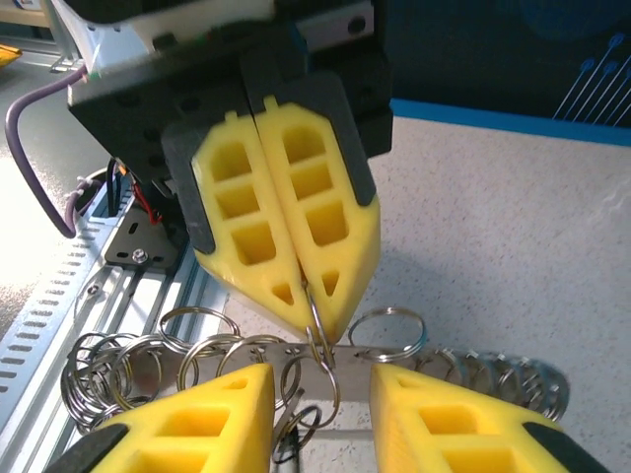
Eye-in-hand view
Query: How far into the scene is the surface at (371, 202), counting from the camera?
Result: roughly 0.104 metres
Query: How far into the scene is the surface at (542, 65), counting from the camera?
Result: roughly 0.605 metres
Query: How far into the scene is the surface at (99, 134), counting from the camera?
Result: roughly 0.121 metres
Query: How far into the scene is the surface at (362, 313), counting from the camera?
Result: roughly 0.370 metres
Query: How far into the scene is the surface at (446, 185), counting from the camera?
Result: roughly 0.508 metres
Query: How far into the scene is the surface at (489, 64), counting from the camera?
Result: roughly 0.609 metres
